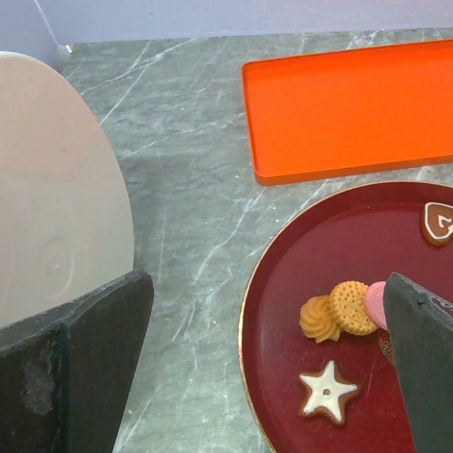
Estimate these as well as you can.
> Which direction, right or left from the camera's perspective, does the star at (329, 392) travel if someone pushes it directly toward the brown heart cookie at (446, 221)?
Right.
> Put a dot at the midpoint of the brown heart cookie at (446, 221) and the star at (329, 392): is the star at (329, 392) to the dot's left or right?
Left.
